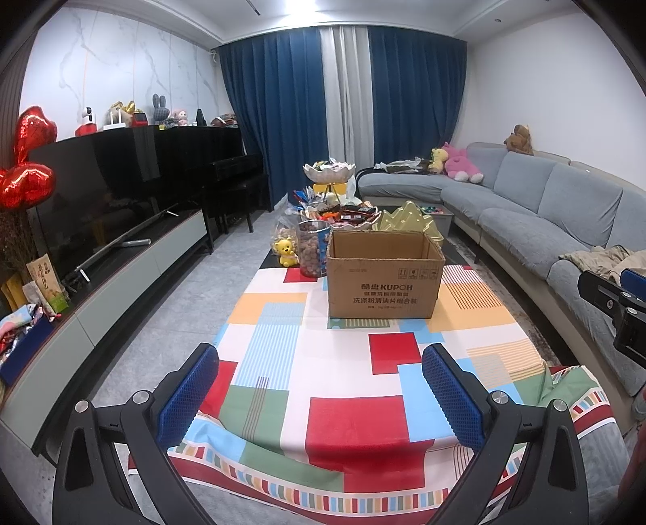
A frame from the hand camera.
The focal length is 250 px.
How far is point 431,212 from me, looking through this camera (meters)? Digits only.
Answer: 1.93
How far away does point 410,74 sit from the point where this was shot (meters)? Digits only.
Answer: 2.09
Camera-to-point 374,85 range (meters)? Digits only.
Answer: 2.25
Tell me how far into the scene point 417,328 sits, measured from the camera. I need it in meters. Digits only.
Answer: 0.50
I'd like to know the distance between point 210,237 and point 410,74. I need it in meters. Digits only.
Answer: 2.89
